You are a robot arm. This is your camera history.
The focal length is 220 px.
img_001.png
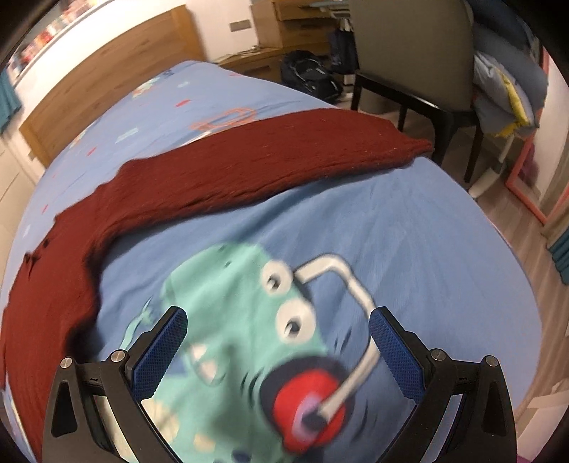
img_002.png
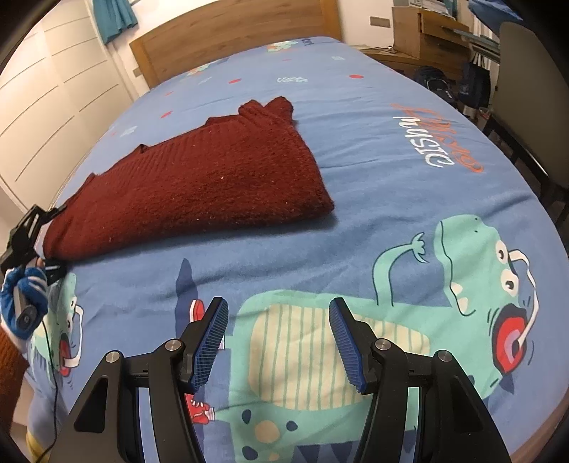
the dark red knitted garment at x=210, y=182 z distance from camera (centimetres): 19.7
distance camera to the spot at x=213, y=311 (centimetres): 9.9
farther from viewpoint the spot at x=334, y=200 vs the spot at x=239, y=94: spot at x=239, y=94
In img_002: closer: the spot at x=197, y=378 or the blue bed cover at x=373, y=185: spot at x=197, y=378
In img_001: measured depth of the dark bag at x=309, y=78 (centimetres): 112.1
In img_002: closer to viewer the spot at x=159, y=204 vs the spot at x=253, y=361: spot at x=253, y=361
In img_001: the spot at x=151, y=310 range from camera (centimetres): 14.7
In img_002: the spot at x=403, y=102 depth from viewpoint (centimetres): 32.1
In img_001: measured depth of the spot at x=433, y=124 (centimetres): 44.4
